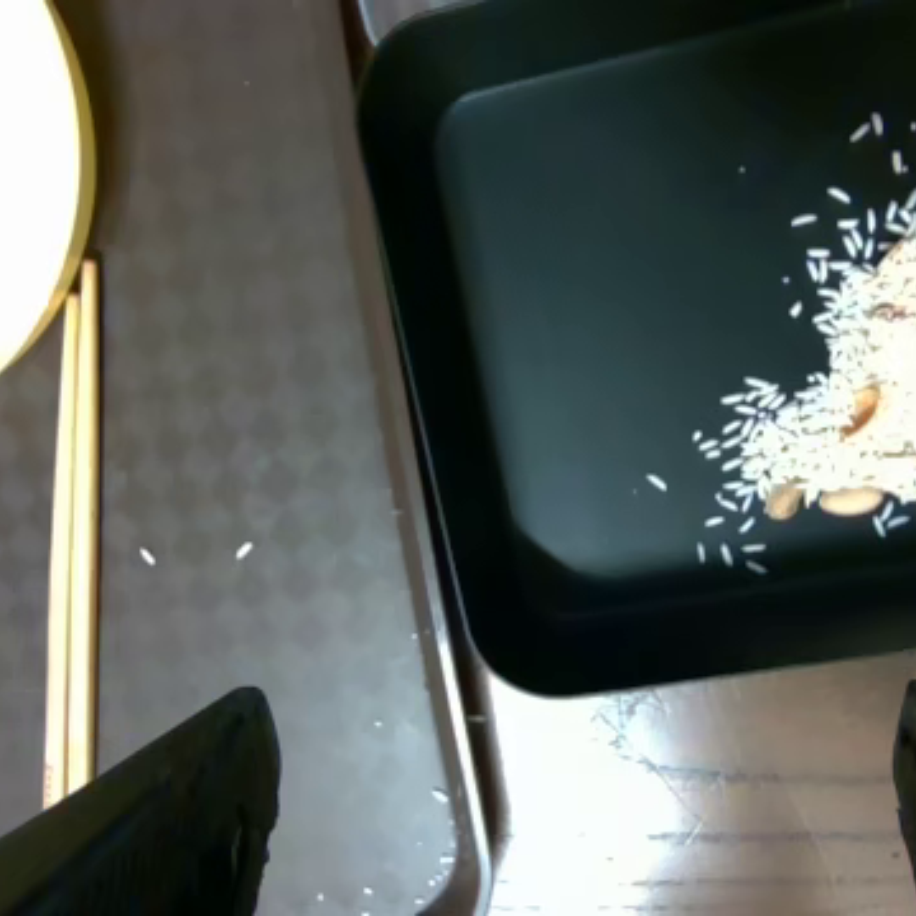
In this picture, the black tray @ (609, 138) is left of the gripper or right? Right
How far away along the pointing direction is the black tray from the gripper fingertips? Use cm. Approx. 18.9 centimetres
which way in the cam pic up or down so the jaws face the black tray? Up
